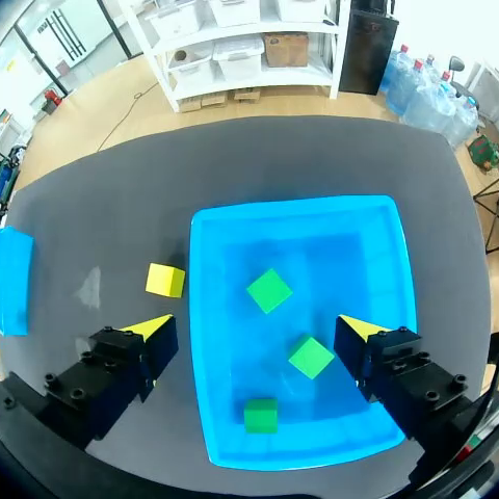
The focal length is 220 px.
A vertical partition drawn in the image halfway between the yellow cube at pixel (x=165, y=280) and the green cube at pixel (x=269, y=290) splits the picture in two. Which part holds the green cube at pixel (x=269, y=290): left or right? Right
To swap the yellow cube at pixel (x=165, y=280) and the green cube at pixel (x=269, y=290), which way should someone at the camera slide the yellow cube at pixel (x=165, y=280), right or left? Right
